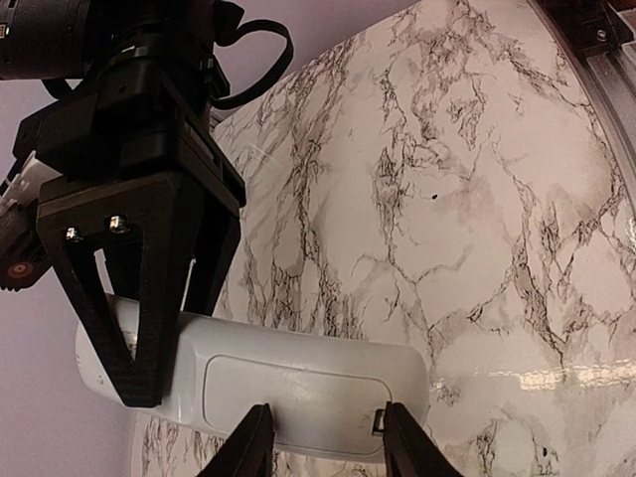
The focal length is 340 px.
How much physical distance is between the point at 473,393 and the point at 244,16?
67.7cm

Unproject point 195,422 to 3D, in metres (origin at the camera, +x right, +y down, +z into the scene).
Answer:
(-0.045, 0.062, 0.100)

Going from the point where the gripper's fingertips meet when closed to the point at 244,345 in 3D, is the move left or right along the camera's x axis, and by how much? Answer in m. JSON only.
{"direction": "left", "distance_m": 0.027}

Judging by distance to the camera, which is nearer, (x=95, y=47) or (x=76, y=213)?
(x=76, y=213)

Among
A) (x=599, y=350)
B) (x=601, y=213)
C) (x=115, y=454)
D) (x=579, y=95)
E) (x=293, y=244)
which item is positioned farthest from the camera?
(x=115, y=454)

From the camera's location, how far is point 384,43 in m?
0.43

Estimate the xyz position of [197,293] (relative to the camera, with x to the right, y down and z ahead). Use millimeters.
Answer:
(-54, 21, 136)

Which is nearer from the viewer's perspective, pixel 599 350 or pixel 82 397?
pixel 599 350

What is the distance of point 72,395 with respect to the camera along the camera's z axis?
0.46 metres

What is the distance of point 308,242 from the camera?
1.202 ft

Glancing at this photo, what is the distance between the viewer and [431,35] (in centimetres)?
37.0

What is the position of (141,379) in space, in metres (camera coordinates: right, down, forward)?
(-0.061, 0.045, 0.095)

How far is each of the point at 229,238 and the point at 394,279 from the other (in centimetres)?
17.2

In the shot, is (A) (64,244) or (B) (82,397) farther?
(B) (82,397)

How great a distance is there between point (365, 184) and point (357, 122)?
0.10 meters

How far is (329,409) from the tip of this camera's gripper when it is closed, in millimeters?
3

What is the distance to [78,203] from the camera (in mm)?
91

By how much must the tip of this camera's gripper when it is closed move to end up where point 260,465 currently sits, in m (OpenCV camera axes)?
(-0.018, 0.007, -0.016)

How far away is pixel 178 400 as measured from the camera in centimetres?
10.1

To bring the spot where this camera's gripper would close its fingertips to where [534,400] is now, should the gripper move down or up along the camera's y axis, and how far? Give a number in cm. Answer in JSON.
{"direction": "down", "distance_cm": 4.5}

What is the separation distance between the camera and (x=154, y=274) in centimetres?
9.2

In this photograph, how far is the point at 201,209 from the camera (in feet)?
0.34

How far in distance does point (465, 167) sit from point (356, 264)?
5.26 inches

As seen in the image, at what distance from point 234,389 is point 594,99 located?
32.5 cm

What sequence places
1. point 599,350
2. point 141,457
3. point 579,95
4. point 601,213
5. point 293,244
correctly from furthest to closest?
point 141,457 → point 293,244 → point 579,95 → point 601,213 → point 599,350

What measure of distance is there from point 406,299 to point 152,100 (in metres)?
0.23

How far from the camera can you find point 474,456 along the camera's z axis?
6.97 inches
